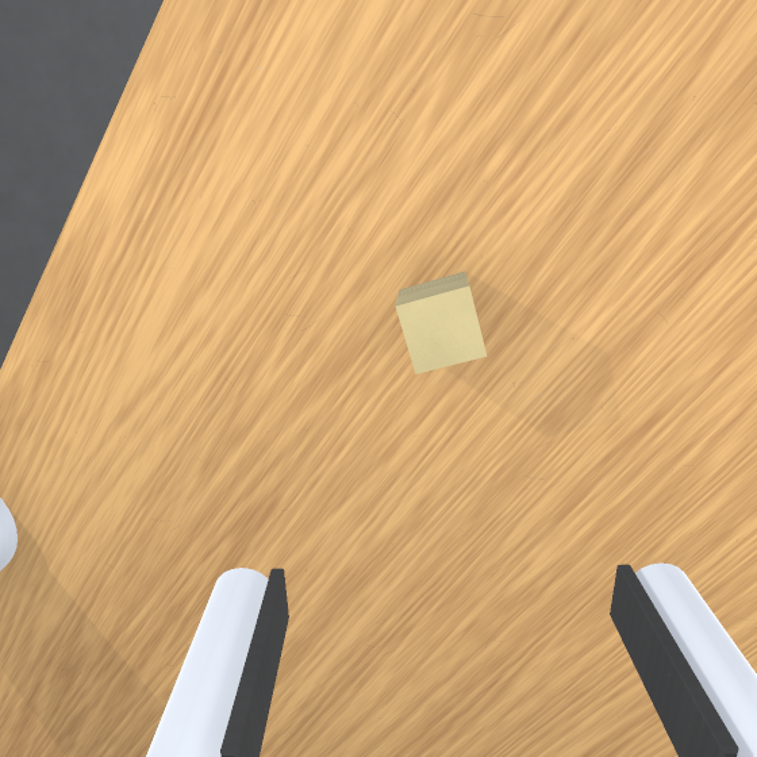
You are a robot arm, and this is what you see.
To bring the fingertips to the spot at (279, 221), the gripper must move 2.6 inches left, 1.8 inches up and 8.3 inches forward.
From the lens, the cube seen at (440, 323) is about 10.4 inches away.
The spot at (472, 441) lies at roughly 12.8 inches from the camera.
